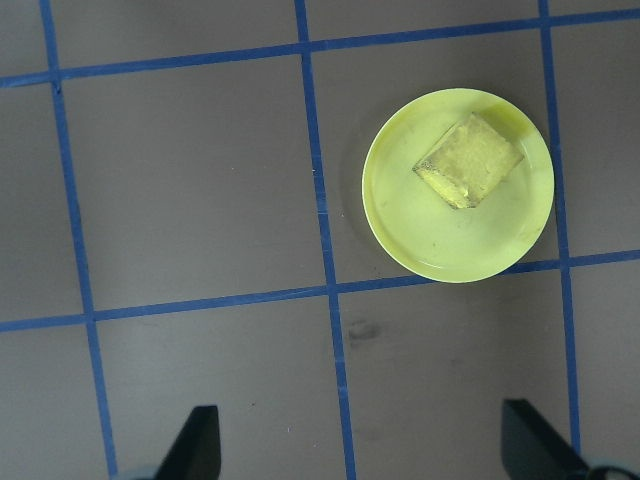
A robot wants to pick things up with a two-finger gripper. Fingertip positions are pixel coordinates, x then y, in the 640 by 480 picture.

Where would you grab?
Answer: [[432, 130], [496, 193]]

